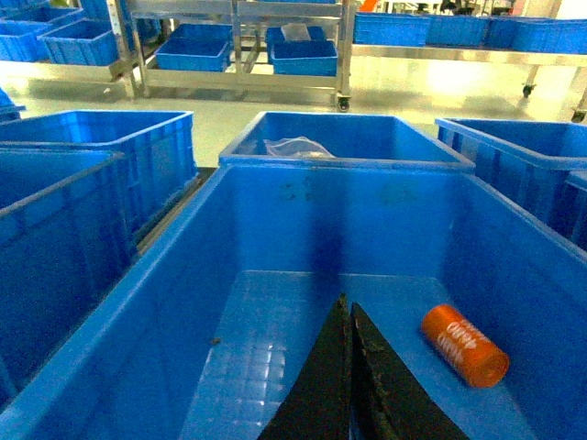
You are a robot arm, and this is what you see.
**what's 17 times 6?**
17 times 6 is 102.

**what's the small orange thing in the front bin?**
It's a short orange cylinder with ridged sides, lying on its side.

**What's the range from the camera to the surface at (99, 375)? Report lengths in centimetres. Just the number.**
17.7

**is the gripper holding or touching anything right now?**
no, nothing

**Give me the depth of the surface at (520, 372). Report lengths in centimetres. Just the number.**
32.4

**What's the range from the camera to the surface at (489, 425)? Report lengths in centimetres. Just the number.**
31.6

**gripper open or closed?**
looks closed

